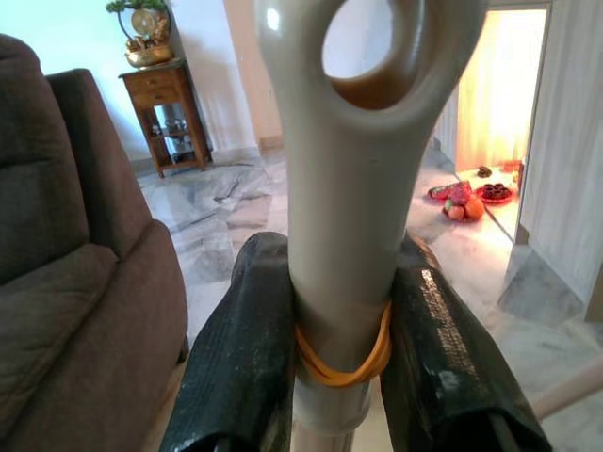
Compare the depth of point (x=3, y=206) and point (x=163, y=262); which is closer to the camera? That's point (x=3, y=206).
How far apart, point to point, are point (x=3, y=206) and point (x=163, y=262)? Roughly 13.5 inches in a straight line.
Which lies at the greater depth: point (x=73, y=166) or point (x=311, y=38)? Point (x=73, y=166) is further.
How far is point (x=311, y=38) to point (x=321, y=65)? About 0.2 inches.
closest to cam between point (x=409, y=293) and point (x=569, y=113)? Point (x=409, y=293), by the look of it.
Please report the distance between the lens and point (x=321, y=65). Depth: 3.0 inches.
